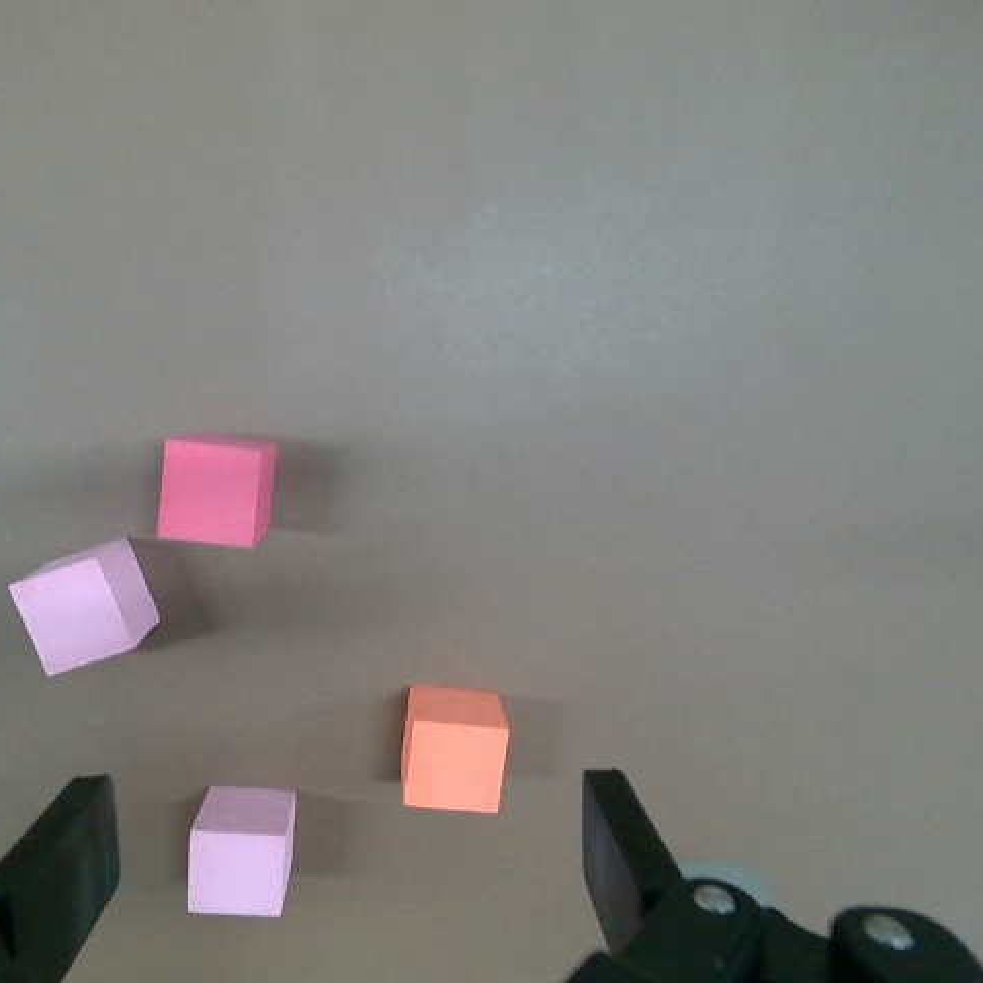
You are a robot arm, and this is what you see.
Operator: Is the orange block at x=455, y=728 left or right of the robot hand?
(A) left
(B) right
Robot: (B)
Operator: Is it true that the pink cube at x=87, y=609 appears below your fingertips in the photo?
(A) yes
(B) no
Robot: (B)
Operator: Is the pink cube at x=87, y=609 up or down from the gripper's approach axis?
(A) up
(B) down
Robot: (B)
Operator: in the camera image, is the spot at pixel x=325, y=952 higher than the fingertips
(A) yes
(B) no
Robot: (B)
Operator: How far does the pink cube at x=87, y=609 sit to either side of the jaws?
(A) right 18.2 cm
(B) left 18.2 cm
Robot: (B)
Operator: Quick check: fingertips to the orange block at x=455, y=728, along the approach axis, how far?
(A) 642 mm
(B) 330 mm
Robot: (B)
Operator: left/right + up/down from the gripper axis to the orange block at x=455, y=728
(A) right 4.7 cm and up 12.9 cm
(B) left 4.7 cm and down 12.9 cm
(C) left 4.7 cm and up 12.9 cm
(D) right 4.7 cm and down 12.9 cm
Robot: (D)
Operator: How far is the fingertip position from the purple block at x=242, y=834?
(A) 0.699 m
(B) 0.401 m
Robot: (B)
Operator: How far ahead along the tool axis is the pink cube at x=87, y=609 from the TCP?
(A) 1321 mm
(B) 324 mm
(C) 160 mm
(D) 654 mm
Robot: (B)
